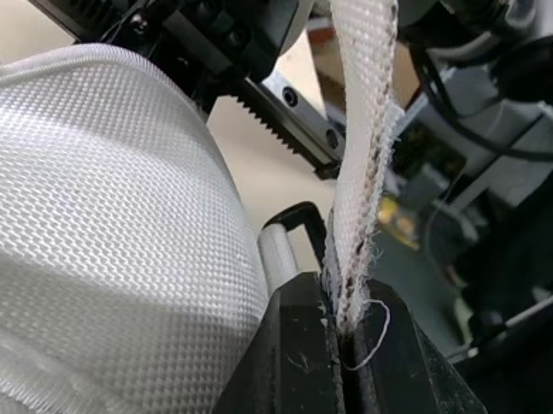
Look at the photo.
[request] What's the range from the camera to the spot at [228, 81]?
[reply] 148 mm
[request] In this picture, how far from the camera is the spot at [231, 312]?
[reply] 93 mm
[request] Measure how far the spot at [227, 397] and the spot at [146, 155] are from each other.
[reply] 58 mm
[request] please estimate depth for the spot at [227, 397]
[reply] 66 mm
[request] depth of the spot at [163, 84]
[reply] 129 mm
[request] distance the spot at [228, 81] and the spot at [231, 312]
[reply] 75 mm
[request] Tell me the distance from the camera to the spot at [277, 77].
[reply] 156 mm
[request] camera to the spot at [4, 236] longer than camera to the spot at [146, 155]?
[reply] no
